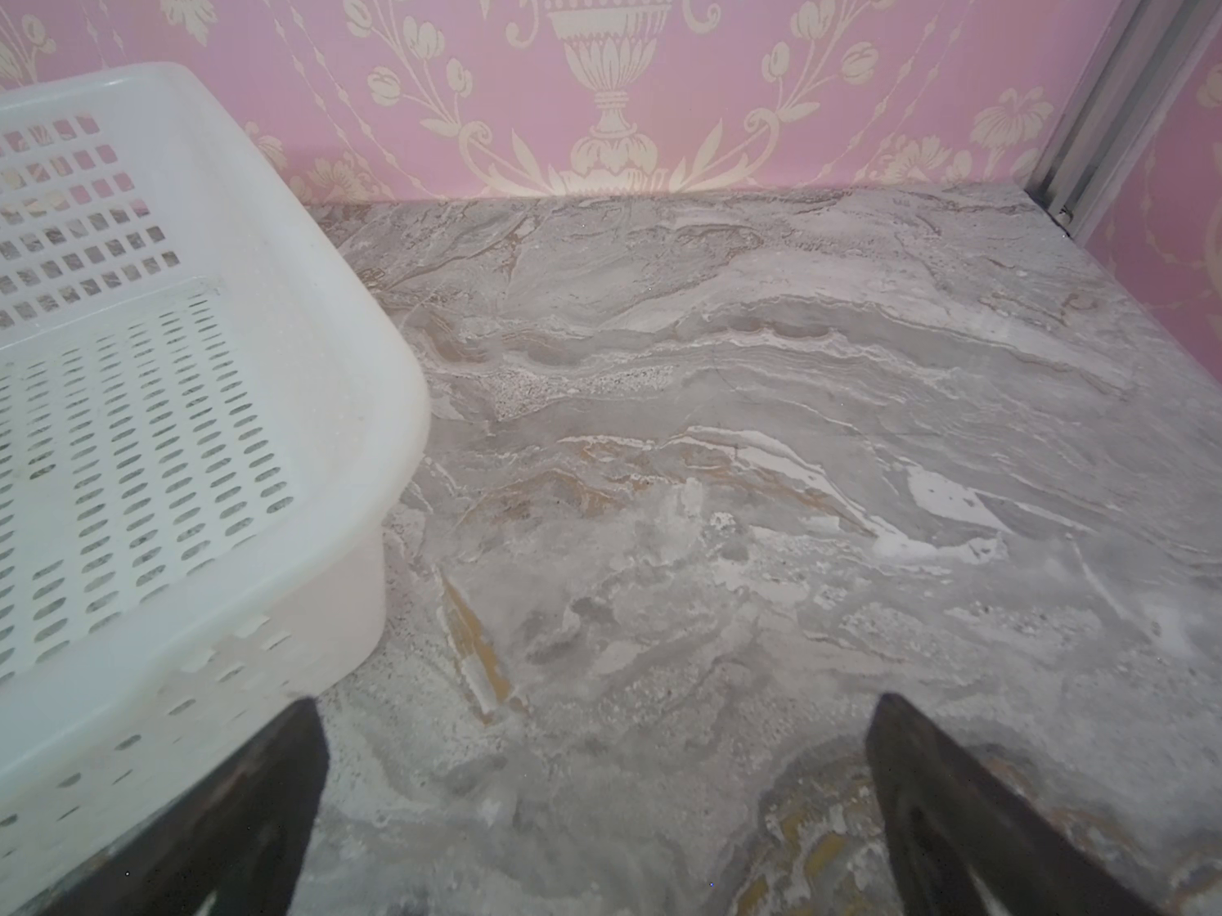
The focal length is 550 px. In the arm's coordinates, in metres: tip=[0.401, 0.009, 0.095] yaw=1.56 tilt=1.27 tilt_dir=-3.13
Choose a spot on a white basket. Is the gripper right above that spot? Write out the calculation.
White basket: at (115, 399)
Where the gripper would land: (603, 836)
Gap right in the image ≈ -0.238 m
Gap up in the image ≈ 0.168 m
Image right, in the arm's axes = (cos(yaw), sin(yaw)) = (cos(1.56), sin(1.56)) = (0.011, 1.000)
Image up, in the arm's axes = (-sin(yaw), cos(yaw)) = (-1.000, 0.011)
Move = gap right × image right + gap up × image up = -0.238 × (0.011, 1.000) + 0.168 × (-1.000, 0.011) = (-0.171, -0.236) m
Goal = tip + move = (0.401, 0.009) + (-0.171, -0.236) = (0.230, -0.227) m
Length of the move = √((-0.171)² + (-0.236)²) = 0.291 m
Lined up (within 0.02 m)? 0.291 ≥ 0.02, so no
